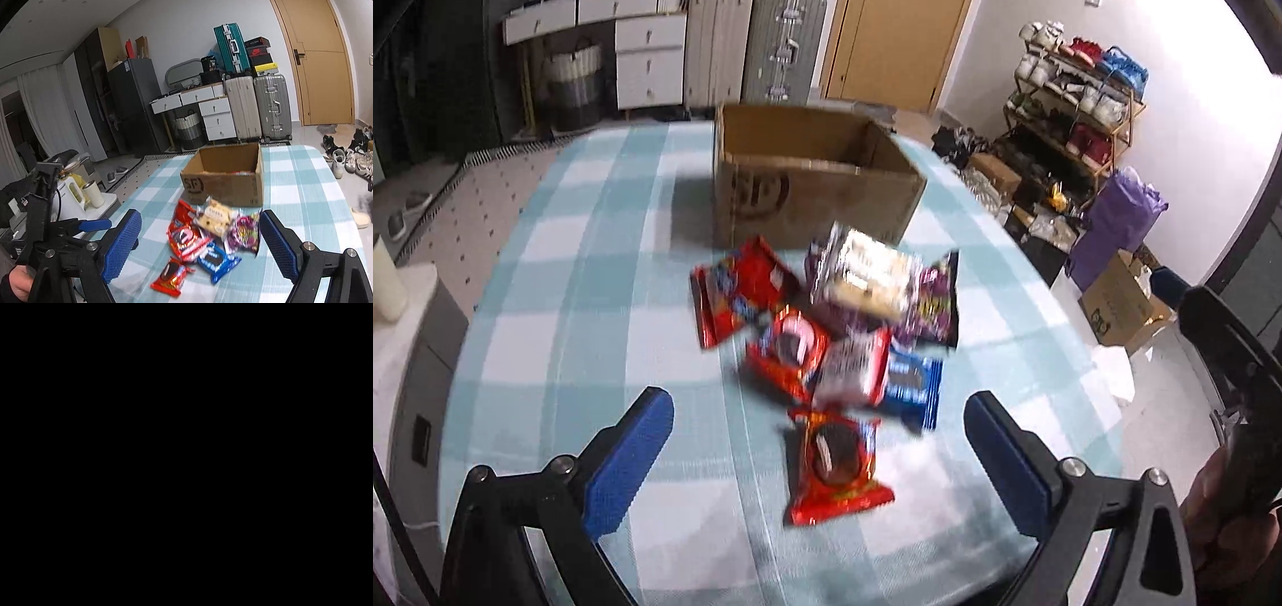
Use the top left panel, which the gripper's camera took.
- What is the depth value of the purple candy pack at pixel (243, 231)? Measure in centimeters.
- 27.7 centimeters
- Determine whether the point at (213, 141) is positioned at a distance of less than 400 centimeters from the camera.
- yes
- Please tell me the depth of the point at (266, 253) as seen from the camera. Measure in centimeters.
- 24.5 centimeters
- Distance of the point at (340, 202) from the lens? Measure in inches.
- 10.3 inches
